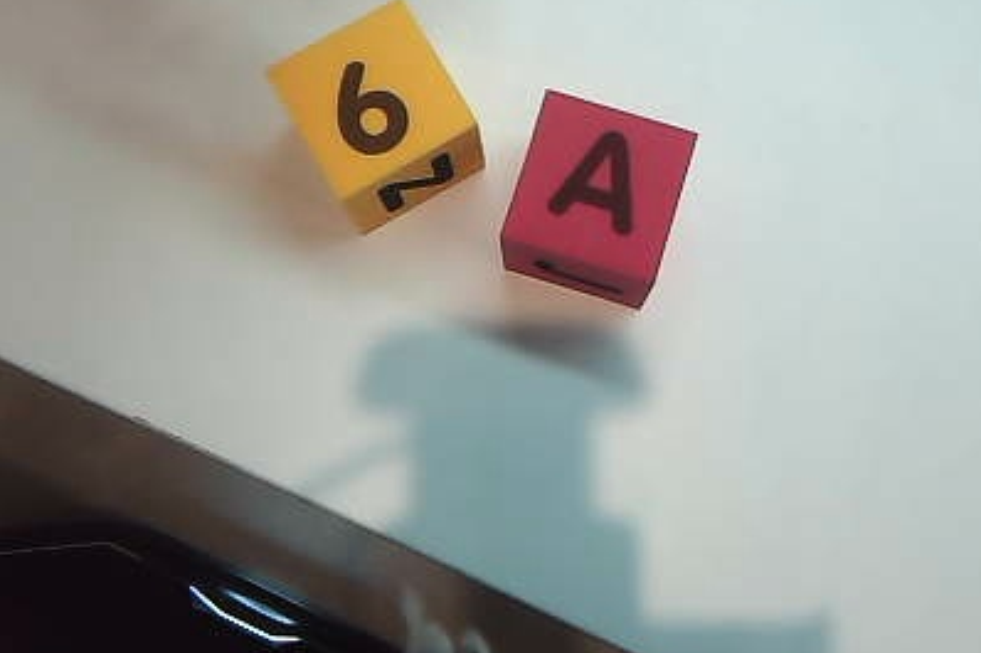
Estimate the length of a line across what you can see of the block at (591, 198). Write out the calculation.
Real size ~ 4.9 cm
Edges: (520, 177), (672, 222)
Size in pixels = sqrt((672 - 520)**2 + (222 - 177)**2) = 159 px
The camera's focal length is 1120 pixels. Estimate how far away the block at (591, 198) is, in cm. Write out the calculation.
Depth = focal length * real size / size in pixels = 1120 * 4.9 / 159 = 34.5 cm
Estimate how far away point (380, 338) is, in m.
0.387
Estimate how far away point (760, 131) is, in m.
0.407
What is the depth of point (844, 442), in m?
0.383
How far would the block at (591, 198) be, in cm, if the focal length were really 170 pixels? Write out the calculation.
Depth = focal length * real size / size in pixels = 170 * 4.9 / 159 = 5.2 cm
